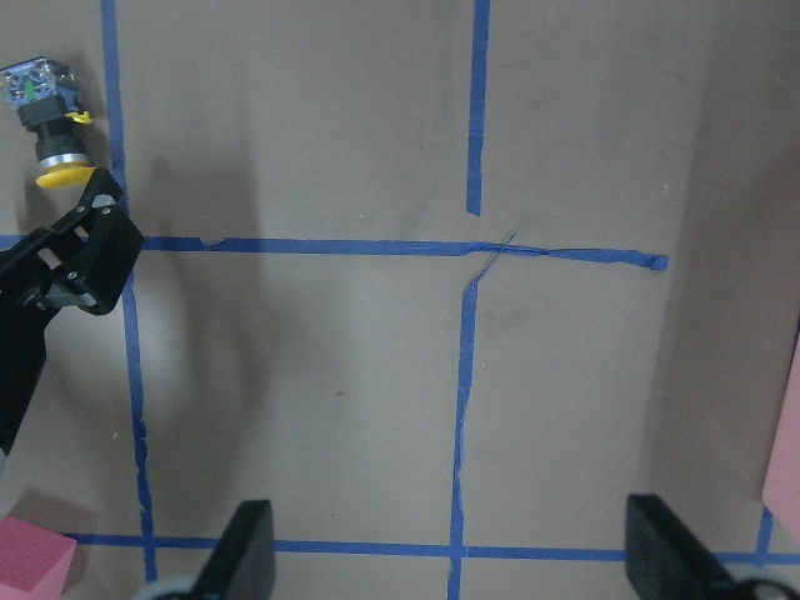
how far left right up down to get on the pink cube located at column 34, row 555
I need it in centimeters. Round it. Write numbers in words.
Answer: Left twenty-nine centimetres, down sixteen centimetres.
How much further along its pointing direction must the tool tip go to reach the level of the pink cube located at column 34, row 555 (centimeters)? Round it. Write numbers in words.
Answer: Twenty-five centimetres.
